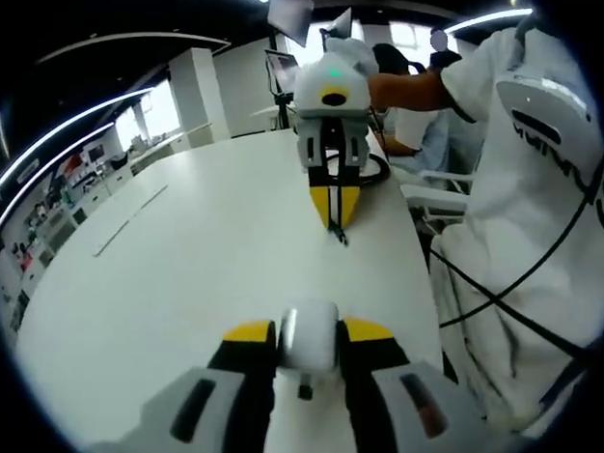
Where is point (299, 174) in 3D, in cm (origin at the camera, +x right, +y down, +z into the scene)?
(-0.5, -9.7, 37.2)

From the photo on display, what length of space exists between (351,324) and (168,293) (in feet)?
0.662

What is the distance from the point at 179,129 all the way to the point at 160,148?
94.18 inches

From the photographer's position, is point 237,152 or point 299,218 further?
point 237,152

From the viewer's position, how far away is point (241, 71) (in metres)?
3.711

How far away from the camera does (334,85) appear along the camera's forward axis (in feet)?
0.488

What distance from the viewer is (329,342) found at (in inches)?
3.69

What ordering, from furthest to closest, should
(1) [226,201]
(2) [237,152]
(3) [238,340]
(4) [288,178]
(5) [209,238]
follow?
(2) [237,152] → (4) [288,178] → (1) [226,201] → (5) [209,238] → (3) [238,340]

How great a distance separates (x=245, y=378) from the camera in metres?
0.054

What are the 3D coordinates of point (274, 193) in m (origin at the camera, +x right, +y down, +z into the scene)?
(-0.045, -0.053, 0.326)

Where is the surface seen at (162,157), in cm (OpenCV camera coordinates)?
(-216.7, -106.2, 248.1)

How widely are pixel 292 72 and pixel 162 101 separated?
206.11 inches

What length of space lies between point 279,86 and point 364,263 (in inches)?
33.31

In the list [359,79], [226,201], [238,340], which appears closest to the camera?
[238,340]

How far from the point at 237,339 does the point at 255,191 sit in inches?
11.47

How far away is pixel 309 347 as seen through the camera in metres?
0.092

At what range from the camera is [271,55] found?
0.664 meters

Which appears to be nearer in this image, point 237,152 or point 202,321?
point 202,321

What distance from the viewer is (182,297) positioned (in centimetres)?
18.2

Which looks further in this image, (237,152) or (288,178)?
(237,152)

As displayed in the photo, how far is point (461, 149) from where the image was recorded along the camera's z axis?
65.1 centimetres

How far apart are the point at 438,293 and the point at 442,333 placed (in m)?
0.074

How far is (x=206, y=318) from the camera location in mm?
160
